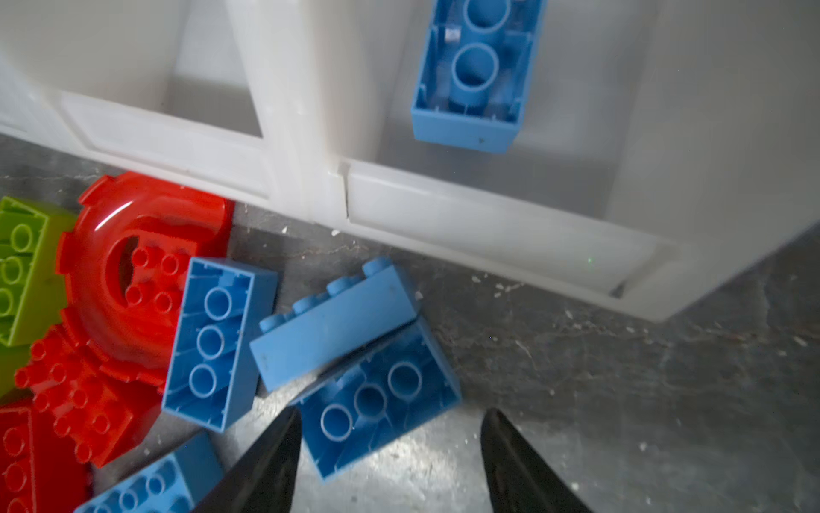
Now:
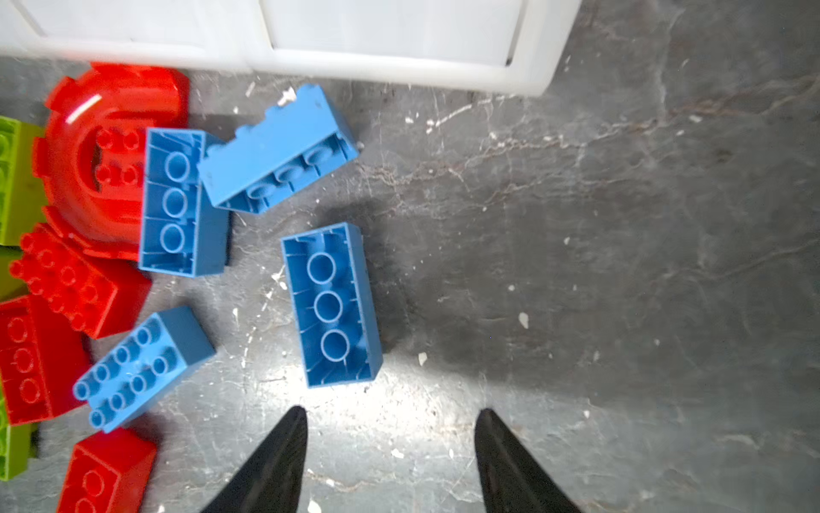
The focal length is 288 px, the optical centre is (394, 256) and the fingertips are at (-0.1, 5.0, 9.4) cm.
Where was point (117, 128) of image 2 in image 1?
[155, 243]
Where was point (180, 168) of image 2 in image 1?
[220, 305]
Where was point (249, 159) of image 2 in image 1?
[309, 342]
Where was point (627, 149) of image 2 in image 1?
[720, 359]
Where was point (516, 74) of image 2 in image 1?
[623, 306]
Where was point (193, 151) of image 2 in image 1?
[238, 289]
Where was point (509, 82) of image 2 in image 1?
[612, 308]
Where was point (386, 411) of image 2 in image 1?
out of view
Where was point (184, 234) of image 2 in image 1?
[217, 379]
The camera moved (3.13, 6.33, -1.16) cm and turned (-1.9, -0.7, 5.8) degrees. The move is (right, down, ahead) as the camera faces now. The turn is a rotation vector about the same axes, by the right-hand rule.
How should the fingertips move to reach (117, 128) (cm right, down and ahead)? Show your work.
In image 1: (155, 243)
Lens distortion: small
Corrected for the turn = (155, 243) rotated by (1.9, 0.7, -5.8) degrees = (160, 257)
Shift in y = 257 - 128 = 129 px
Pixels from centre = 257 - 256 = 1 px
Depth = (focal length × move down - pixels from centre × move ahead) / shift = (288 × 6.33 - 1 × (-1.16)) / 129 = (1823.04 - (-1.16)) / 129 = 1824.2 / 129 = 14.1 cm
Right of the camera ≈ -13.5 cm
Down from the camera ≈ -5.9 cm
From the fingertips = (right, down, depth) - fingertips = (-13.5, -5.9, 14.1) - (-0.1, 5.0, 9.4) = (-13.4, -10.9, 4.7) cm
Between the fingers? no
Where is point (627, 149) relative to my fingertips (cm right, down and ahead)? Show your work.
In image 1: (720, 359)
Lens distortion: small
Corrected for the turn = (720, 359) rotated by (1.9, 0.7, -5.8) degrees = (733, 316)
Shift in y = 316 - 149 = 167 px
Pixels from centre = 316 - 256 = 60 px
Depth = (focal length × move down - pixels from centre × move ahead) / shift = (288 × 6.33 - 60 × (-1.16)) / 167 = (1823.04 - (-69.6)) / 167 = 1892.64 / 167 = 11.3 cm
Right of the camera ≈ 9.2 cm
Down from the camera ≈ -3.9 cm
From the fingertips = (right, down, depth) - fingertips = (9.2, -3.9, 11.3) - (-0.1, 5.0, 9.4) = (9.3, -8.9, 1.9) cm
Between the fingers? no
